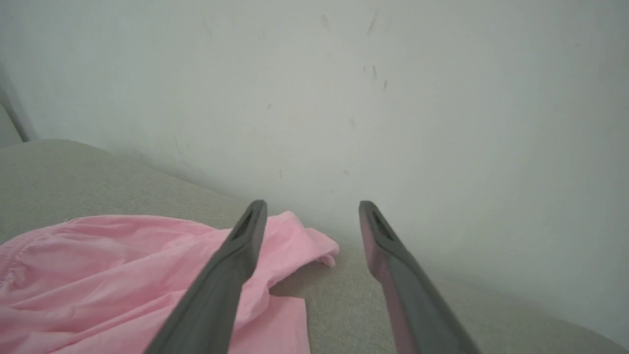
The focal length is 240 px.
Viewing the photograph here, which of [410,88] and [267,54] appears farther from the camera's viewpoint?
[267,54]

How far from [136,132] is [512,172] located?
0.757 meters

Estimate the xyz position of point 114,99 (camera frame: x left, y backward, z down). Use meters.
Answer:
(0.474, -0.558, -0.226)

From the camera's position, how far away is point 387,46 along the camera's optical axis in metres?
0.309

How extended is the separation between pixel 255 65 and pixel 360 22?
0.573ft

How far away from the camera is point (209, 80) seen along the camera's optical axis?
17.15 inches

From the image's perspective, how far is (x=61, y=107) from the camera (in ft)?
2.180

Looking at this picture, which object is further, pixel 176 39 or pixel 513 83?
pixel 176 39

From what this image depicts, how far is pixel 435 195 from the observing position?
0.370 meters

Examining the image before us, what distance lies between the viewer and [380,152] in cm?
37.4

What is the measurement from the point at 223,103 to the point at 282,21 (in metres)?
0.176

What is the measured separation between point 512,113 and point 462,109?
0.056 metres

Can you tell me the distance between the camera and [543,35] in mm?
247

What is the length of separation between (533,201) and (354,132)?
0.264m

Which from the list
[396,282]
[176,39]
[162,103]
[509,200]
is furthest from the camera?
[162,103]

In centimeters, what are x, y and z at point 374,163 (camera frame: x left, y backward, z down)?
(-9.4, -38.5, -5.0)

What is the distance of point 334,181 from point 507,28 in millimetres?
294

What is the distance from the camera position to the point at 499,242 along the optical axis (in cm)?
36.2

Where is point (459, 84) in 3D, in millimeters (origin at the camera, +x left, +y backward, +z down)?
(-179, -297, -137)

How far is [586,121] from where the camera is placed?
26.3 cm

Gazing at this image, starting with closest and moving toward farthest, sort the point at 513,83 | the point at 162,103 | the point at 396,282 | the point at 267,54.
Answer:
the point at 396,282 → the point at 513,83 → the point at 267,54 → the point at 162,103

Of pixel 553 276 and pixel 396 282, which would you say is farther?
pixel 553 276

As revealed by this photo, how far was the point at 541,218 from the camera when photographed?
32.5 cm
